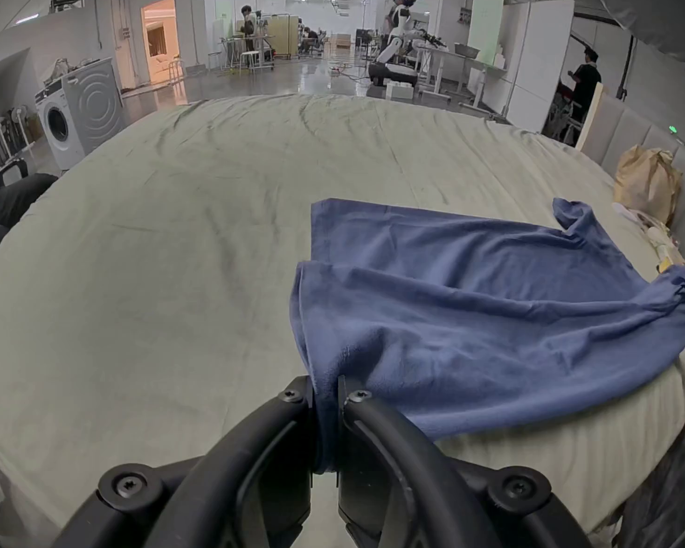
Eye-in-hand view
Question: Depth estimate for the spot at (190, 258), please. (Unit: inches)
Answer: about 10.7 in

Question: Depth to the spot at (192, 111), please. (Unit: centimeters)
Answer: about 67.7 cm

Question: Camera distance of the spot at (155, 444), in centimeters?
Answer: about 14.6 cm

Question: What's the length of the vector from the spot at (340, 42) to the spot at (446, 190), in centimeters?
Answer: about 686.1 cm

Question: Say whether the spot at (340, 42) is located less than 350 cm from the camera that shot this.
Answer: no

